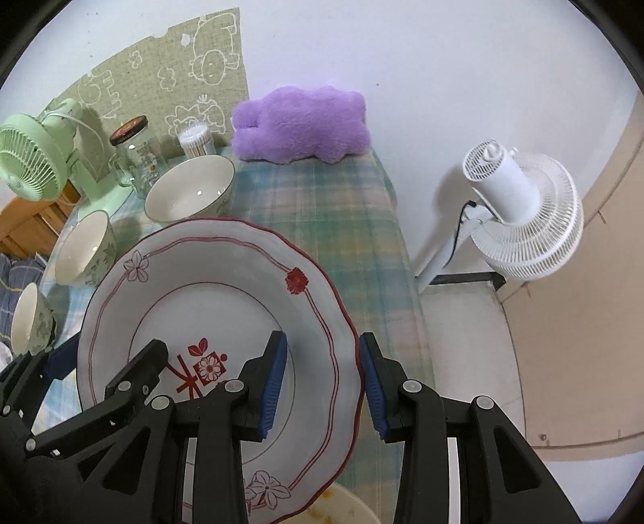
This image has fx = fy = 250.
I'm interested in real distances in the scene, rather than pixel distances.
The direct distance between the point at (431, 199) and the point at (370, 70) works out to 38 centimetres.
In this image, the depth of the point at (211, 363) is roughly 13 centimetres.
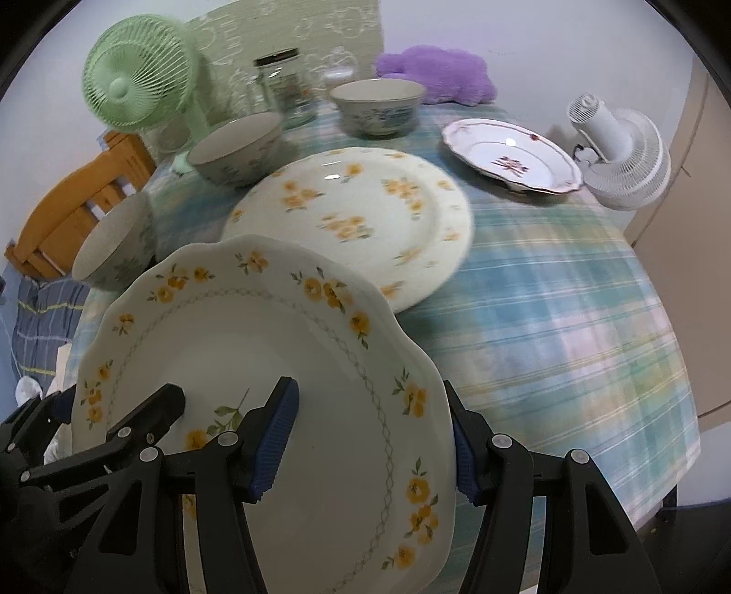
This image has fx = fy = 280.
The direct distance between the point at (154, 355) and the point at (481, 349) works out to 20 centimetres.
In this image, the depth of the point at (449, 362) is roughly 17 centimetres.
